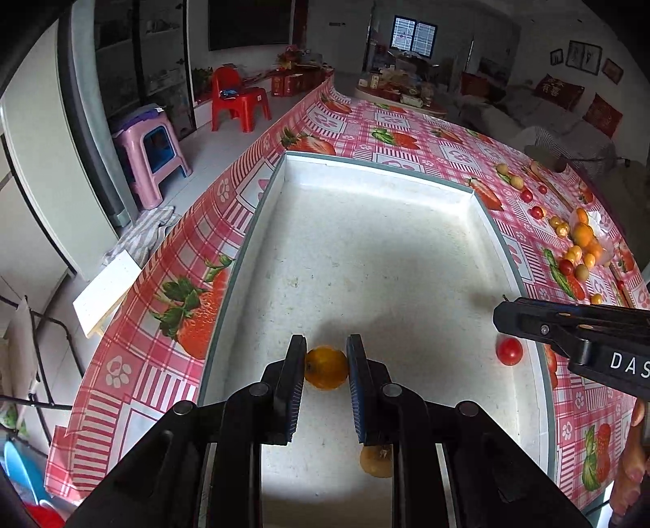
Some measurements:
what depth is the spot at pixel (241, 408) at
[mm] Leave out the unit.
68

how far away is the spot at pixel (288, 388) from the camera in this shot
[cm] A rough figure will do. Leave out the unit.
8

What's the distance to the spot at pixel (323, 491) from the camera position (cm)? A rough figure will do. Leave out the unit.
10

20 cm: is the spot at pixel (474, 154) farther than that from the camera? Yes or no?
Yes.

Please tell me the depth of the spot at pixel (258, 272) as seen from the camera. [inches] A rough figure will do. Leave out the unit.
7

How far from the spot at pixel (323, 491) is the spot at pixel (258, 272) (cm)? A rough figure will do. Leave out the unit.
15

